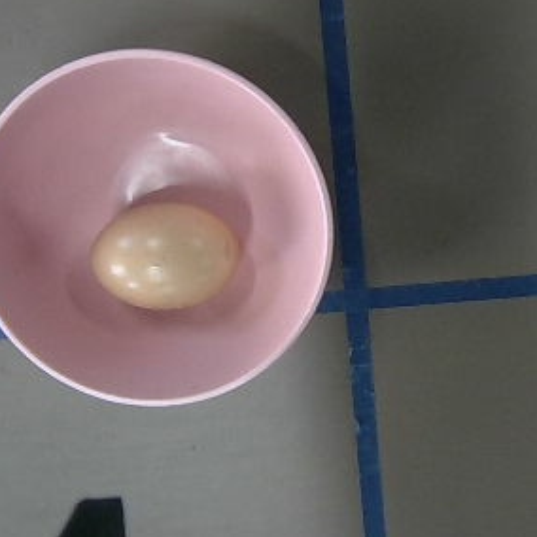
> To retreat from the egg near (x=165, y=256), should a gripper at the image's centre head left or right in the picture?
right
> Which way should a virtual pan shift the view, right or left, so that the egg near (x=165, y=256) drifts toward the centre?
left
